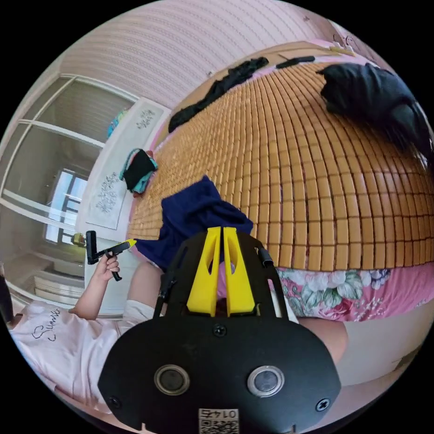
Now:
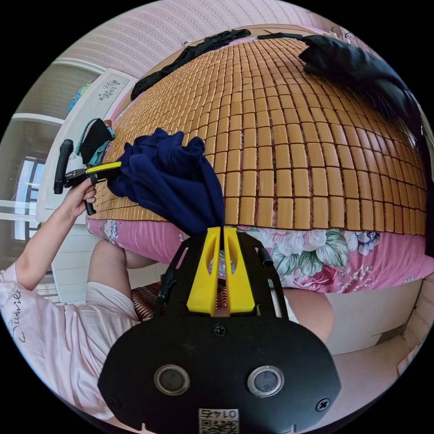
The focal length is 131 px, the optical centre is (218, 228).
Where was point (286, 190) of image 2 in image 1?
[316, 239]
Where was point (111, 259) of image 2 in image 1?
[153, 280]
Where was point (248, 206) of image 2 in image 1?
[286, 252]
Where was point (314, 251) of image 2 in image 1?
[336, 288]
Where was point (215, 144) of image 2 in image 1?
[259, 196]
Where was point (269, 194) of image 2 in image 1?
[303, 242]
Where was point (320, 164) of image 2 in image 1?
[343, 215]
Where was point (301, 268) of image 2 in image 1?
[325, 301]
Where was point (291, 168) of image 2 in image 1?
[320, 221]
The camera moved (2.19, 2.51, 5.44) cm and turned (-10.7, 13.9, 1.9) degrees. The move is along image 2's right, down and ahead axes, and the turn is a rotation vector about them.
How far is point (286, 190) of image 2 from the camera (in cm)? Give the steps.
Match in image 1: (316, 239)
Lens distortion: too large to triangulate
Depth by eye: about 14.5 cm
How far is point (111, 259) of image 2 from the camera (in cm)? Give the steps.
Match in image 1: (153, 280)
Lens distortion: too large to triangulate
Depth by eye: about 40.0 cm
